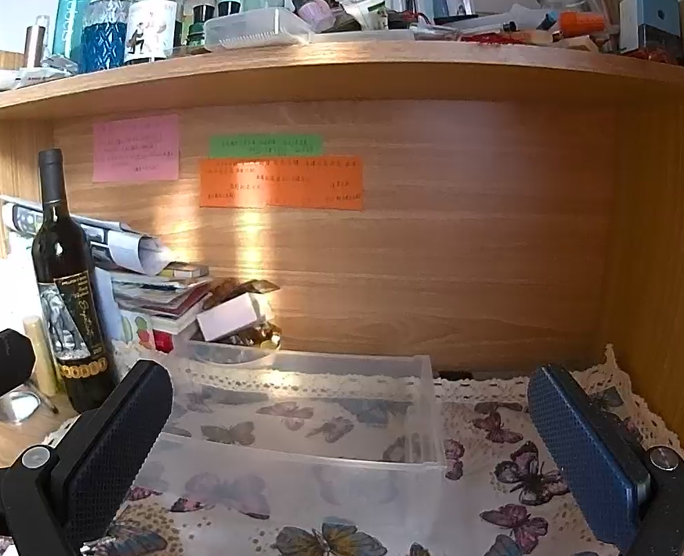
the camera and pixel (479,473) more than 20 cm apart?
yes
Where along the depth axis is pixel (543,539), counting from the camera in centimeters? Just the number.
25
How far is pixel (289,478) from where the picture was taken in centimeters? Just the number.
27
